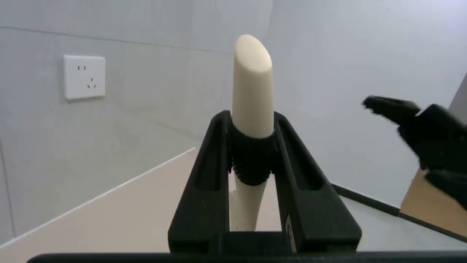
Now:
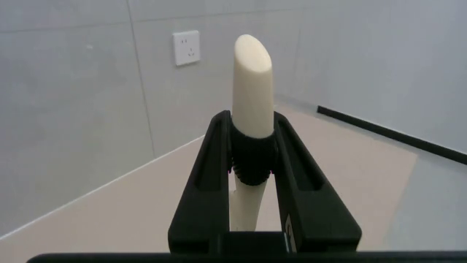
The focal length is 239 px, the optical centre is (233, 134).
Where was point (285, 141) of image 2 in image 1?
on the gripper
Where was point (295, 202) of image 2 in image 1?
on the gripper
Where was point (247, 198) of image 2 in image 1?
on the gripper
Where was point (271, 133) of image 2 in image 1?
on the gripper
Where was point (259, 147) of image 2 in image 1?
on the gripper
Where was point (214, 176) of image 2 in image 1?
on the gripper
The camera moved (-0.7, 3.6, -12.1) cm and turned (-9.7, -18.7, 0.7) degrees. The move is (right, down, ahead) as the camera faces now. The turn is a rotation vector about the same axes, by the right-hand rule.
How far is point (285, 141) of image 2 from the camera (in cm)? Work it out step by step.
Match in image 1: it moves with the camera, so can't triangulate
Estimated depth ≈ 9.8 cm
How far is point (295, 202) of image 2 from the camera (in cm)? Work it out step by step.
Match in image 1: it moves with the camera, so can't triangulate
Estimated depth ≈ 7.0 cm
